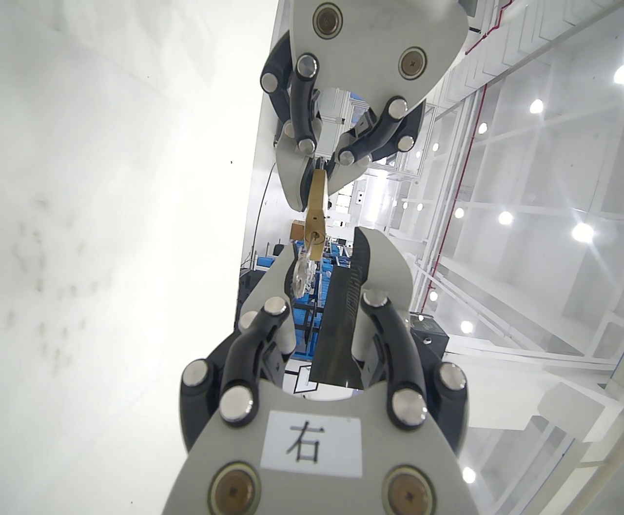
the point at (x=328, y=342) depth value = 2.4 metres.
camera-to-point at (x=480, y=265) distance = 5.7 metres.
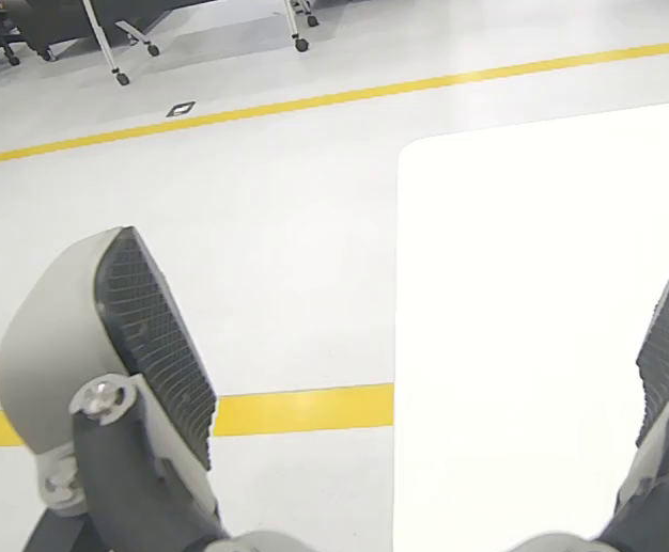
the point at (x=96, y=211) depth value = 2.0 metres.
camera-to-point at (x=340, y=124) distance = 2.0 metres.
